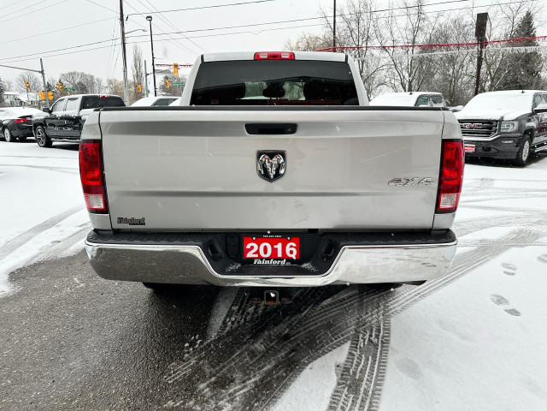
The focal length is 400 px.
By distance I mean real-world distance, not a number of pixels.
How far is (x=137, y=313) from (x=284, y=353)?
4.35 feet

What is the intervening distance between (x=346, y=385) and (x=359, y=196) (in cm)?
111

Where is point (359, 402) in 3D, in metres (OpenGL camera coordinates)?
(0.47, -1.08, -2.20)

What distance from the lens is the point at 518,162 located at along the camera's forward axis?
412 inches

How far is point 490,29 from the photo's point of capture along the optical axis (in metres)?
35.4

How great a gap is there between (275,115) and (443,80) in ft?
150

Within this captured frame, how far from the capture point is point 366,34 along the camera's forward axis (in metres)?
37.5

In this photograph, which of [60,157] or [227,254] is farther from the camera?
[60,157]

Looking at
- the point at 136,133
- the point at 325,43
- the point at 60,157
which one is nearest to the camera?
the point at 136,133

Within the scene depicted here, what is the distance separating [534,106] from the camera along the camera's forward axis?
11141 millimetres

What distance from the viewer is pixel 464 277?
3.82m

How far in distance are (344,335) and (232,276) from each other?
1.09 metres

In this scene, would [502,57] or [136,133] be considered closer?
[136,133]

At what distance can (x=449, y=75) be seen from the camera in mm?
41281

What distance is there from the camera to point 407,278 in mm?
2307

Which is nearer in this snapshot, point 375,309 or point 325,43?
point 375,309

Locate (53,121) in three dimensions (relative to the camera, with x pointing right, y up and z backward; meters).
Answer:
(-8.25, 3.15, -14.93)

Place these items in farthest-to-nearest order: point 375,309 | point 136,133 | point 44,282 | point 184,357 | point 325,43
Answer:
1. point 325,43
2. point 44,282
3. point 375,309
4. point 184,357
5. point 136,133

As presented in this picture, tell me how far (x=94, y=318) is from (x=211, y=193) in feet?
5.66

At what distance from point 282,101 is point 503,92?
1063 cm

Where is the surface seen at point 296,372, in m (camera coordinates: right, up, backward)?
(0.14, -1.03, -2.46)

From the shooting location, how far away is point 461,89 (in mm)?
42312

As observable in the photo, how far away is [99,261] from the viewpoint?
2312mm
